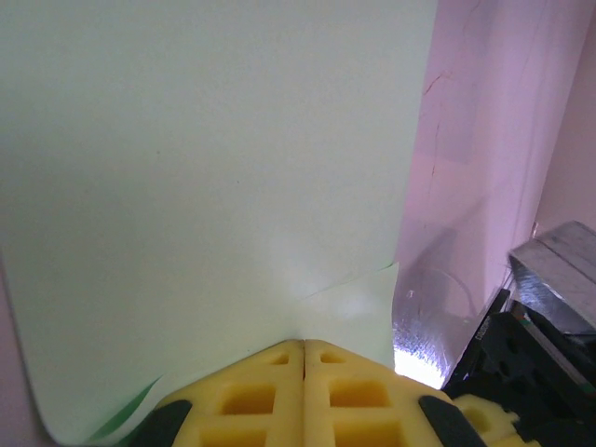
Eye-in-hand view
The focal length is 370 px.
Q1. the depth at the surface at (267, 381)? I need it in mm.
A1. 71

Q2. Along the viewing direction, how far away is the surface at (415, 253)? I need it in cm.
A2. 14.8

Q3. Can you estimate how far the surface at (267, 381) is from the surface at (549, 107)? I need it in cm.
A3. 39.5

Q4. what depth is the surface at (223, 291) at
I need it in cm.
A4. 6.9

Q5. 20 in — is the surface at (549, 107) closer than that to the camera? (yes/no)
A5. yes

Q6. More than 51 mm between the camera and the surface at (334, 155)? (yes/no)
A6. yes

